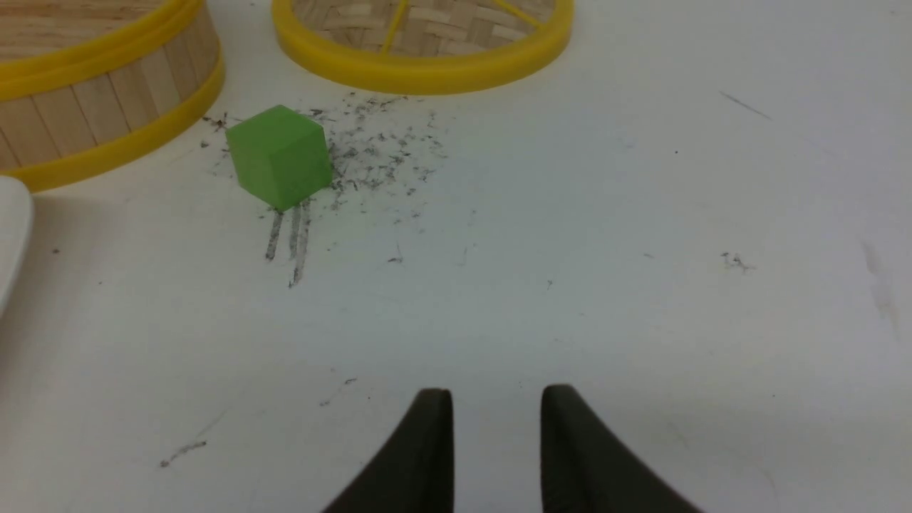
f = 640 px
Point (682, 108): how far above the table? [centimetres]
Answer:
0.0 cm
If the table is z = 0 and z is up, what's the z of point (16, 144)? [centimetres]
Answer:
3.0 cm
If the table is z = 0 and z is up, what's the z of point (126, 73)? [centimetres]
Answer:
4.8 cm
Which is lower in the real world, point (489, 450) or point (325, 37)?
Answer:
point (489, 450)
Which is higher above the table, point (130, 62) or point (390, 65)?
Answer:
point (130, 62)
